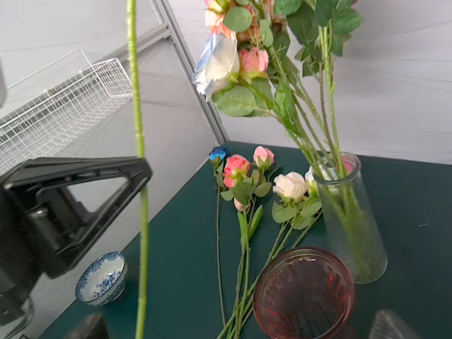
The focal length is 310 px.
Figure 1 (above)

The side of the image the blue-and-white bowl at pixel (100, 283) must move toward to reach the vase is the right.
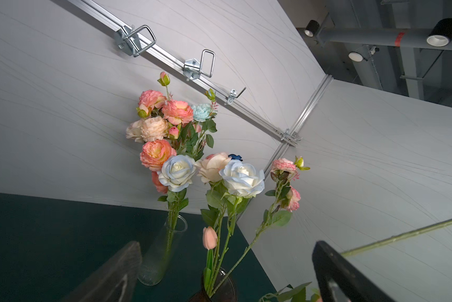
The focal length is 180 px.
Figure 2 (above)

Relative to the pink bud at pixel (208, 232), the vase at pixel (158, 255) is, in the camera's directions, 16 centimetres to the left, 11 centimetres down and 11 centimetres forward.
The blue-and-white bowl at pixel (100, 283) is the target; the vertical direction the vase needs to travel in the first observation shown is down.
